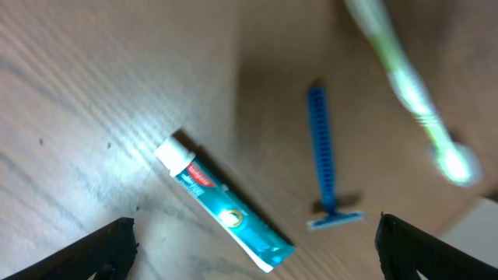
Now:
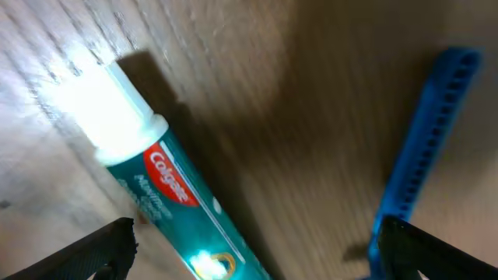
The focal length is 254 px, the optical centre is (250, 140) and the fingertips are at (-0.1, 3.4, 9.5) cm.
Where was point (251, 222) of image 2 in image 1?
[249, 196]
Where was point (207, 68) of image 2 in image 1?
[206, 129]
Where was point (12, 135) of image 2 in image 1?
[137, 176]
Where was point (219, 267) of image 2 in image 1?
[233, 216]
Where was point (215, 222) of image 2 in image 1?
[225, 194]
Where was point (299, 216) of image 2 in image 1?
[274, 189]
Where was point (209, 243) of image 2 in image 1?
[225, 205]
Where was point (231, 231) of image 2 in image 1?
[236, 199]
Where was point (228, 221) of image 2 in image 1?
[234, 195]
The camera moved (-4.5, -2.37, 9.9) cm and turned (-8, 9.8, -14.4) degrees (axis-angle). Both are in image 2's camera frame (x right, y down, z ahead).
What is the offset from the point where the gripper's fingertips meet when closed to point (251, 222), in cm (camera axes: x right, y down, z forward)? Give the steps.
Same point in image 1: (249, 196)
Lens distortion: small
With the camera's turn undone = (249, 196) rotated by (8, -9.8, 14.4) degrees = (196, 153)
Shift in y = 153 − 222 = -69 px
Pixels from centre = 153 − 140 = 13 px
Depth = (focal length × move down − pixels from centre × move ahead) ÷ shift = (254 × (-2.37) − 13 × 9.9) ÷ (-69) = (-601.98 − 128.7) ÷ (-69) = -730.68 ÷ (-69) = 10.6 cm
Right of the camera = (x − centre x) × depth ÷ focal length = (251 − 250) × 10.6 ÷ 254 = 0.0 cm
Down from the camera = (y − centre y) × depth ÷ focal length = (222 − 140) × 10.6 ÷ 254 = 3.4 cm
From the fingertips = (right, down, depth) − fingertips = (0.0, 3.4, 10.6) − (-0.1, 3.4, 9.5) = (0.1, 0.0, 1.1) cm
Would closing now pinch that exact spot? maybe
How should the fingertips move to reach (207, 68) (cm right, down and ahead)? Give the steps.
Same point in image 1: (206, 129)
Lens distortion: small
With the camera's turn undone = (206, 129) rotated by (8, -9.8, 14.4) degrees = (168, 75)
Shift in x = 168 − 207 = -39 px
Pixels from centre = 168 − 250 = -82 px
Depth = (focal length × move right − pixels from centre × move ahead) ÷ shift = (254 × (-4.5) − (-82) × 9.9) ÷ (-39) = (-1143 − (-811.8)) ÷ (-39) = -331.2 ÷ (-39) = 8.5 cm
Right of the camera = (x − centre x) × depth ÷ focal length = (207 − 250) × 8.5 ÷ 254 = -1.4 cm
Down from the camera = (y − centre y) × depth ÷ focal length = (68 − 140) × 8.5 ÷ 254 = -2.4 cm
From the fingertips = (right, down, depth) − fingertips = (-1.4, -2.4, 8.5) − (-0.1, 3.4, 9.5) = (-1.3, -5.8, -1.0) cm
Would closing now pinch that exact spot? no
